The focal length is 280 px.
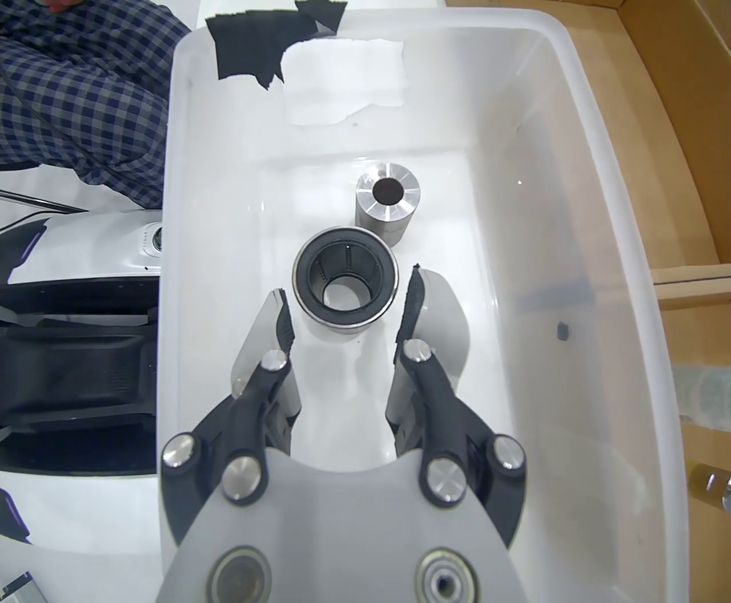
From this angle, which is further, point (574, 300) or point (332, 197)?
point (332, 197)

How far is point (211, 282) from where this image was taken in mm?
139

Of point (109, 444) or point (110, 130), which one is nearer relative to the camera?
point (110, 130)

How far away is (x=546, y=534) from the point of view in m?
0.158

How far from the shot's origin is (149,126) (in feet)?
1.216

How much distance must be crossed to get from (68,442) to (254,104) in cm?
66.2

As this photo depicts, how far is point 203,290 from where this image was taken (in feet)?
0.422

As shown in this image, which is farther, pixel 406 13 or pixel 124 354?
pixel 124 354

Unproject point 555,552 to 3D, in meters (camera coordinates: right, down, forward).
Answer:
(0.122, 0.160, 0.148)

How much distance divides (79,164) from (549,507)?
0.680m

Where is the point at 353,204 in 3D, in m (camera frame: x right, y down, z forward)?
(-0.003, -0.066, 0.211)

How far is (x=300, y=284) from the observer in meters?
0.130

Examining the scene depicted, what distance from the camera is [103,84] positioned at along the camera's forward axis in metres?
0.337

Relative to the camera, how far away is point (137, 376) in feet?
1.592

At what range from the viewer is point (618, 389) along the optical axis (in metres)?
0.110

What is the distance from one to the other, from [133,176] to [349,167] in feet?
1.310

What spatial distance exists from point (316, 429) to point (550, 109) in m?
0.234
